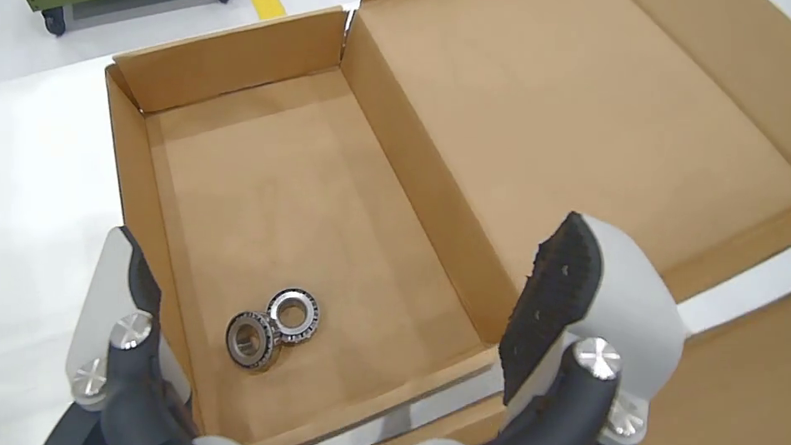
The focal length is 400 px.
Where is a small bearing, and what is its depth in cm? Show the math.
Location: (292, 298)
Edge pixels: (283, 290), (308, 338)
Apparent size = √((308 - 283)² + (338 - 290)²) = 54 px
True size ≈ 3.7 cm
Depth = focal length × true size / apparent size = 400 × 3.7 / 54 = 27.4 cm
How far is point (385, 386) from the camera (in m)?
0.27
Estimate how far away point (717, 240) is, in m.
0.23
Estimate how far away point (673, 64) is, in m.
0.28
